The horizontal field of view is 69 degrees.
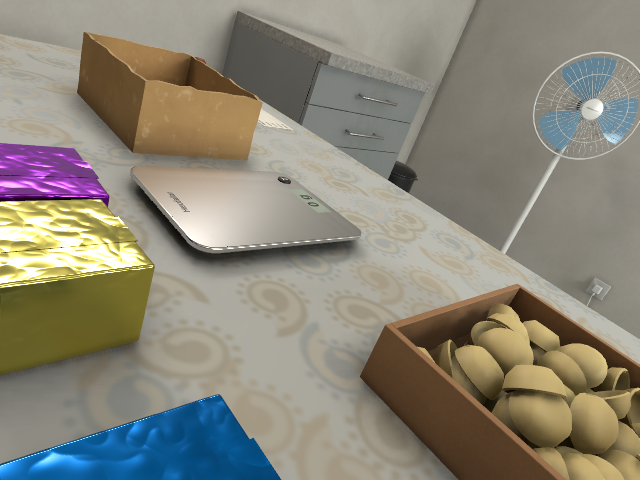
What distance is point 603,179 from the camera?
2255mm

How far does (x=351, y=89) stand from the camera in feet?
5.358

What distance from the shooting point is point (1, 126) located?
1.669 ft

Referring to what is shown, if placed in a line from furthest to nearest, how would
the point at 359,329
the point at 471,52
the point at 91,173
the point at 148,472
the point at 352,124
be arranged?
the point at 471,52
the point at 352,124
the point at 359,329
the point at 91,173
the point at 148,472

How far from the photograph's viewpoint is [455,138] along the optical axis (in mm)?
2802

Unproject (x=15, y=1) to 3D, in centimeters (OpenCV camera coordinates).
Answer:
(-89.6, -70.2, 136.1)

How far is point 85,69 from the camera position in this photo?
0.663 metres

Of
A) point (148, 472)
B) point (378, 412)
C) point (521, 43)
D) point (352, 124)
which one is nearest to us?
point (148, 472)

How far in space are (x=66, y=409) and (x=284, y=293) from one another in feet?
0.648

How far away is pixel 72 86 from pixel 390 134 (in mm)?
1384

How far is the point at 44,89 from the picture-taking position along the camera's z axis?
66.0 centimetres

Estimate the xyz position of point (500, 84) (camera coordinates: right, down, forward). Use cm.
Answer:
(100.9, -86.9, 258.5)

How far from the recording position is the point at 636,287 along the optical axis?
2186 mm

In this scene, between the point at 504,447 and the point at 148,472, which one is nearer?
the point at 148,472

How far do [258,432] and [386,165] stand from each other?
181.9 cm

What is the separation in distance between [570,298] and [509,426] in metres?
0.409

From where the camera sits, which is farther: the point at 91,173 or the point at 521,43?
the point at 521,43

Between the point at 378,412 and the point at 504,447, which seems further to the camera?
the point at 378,412

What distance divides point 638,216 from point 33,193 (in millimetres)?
2506

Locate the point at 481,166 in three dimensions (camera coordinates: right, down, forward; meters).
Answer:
(0.941, -0.428, 2.696)

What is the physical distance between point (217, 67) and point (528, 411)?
6.107 feet

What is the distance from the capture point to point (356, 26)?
7.239ft

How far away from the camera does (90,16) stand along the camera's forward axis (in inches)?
59.06
